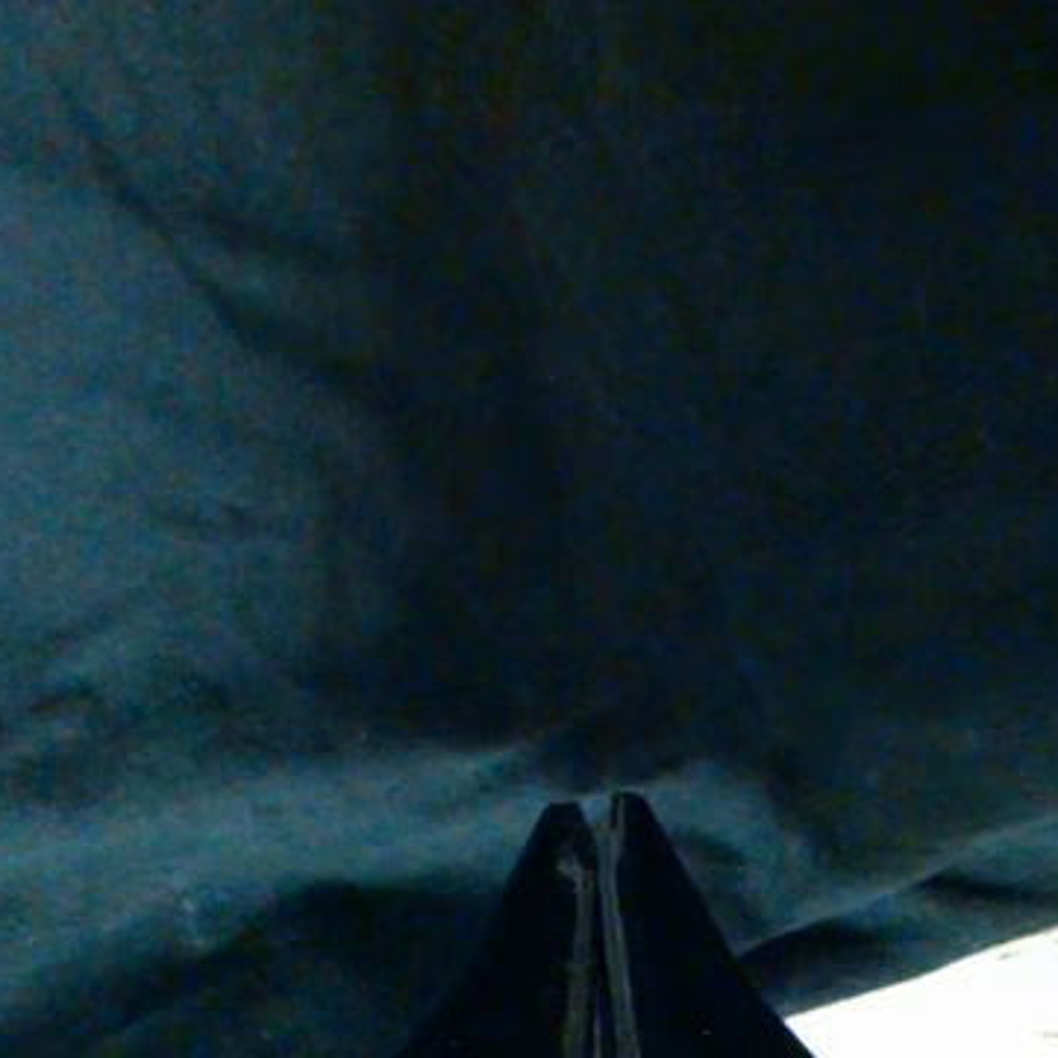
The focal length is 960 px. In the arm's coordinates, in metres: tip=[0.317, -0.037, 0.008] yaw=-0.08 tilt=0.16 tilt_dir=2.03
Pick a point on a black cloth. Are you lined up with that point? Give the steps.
Black cloth: pixel (398, 421)
Spot straight below the gripper: (598, 788)
Error right in the picture ≈ -0.021 m
Error up in the picture ≈ 0.041 m
Picture right, in the arm's axes = (cos(yaw), sin(yaw)) = (cos(-0.08), sin(-0.08)) = (0.997, -0.080)
Picture up, in the arm's axes = (-sin(yaw), cos(yaw)) = (0.080, 0.997)
Move = error right × picture right + error up × picture up = -0.021 × (0.997, -0.080) + 0.041 × (0.080, 0.997) = (-0.018, 0.043) m
Goal = tip + move = (0.317, -0.037) + (-0.018, 0.043) = (0.299, 0.006) m
Length of the move = √((-0.018)² + 0.043²) = 0.047 m
Lined up (within 0.02 m)? 0.047 ≥ 0.02, so no
